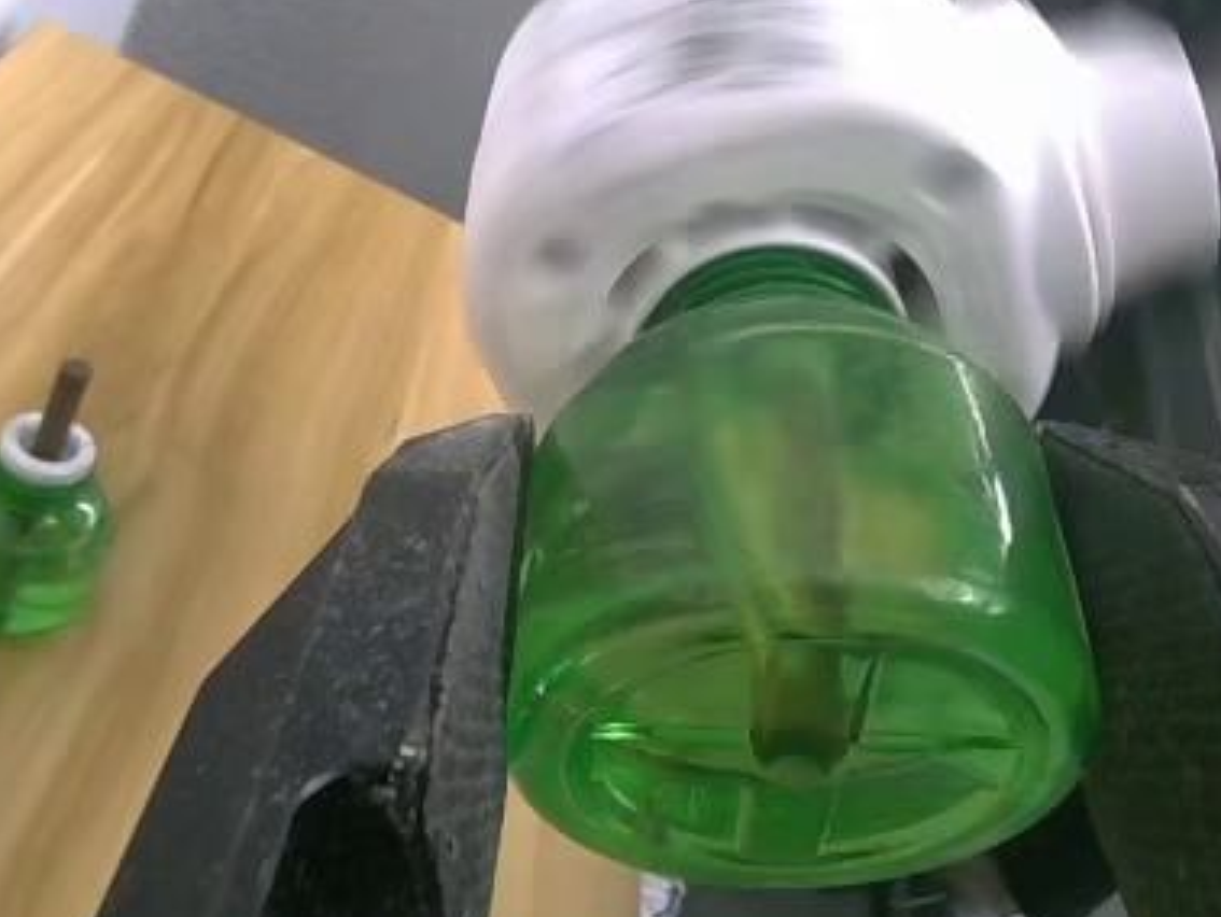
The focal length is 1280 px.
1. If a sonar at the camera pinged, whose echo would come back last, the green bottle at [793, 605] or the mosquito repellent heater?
the mosquito repellent heater
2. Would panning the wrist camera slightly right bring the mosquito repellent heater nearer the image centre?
yes
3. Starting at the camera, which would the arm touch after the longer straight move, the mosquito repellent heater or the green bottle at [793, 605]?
the mosquito repellent heater
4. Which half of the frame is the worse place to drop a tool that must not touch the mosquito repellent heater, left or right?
right
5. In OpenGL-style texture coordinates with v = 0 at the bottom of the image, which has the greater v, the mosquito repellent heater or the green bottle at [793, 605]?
the mosquito repellent heater
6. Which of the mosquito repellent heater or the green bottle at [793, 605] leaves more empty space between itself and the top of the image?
the green bottle
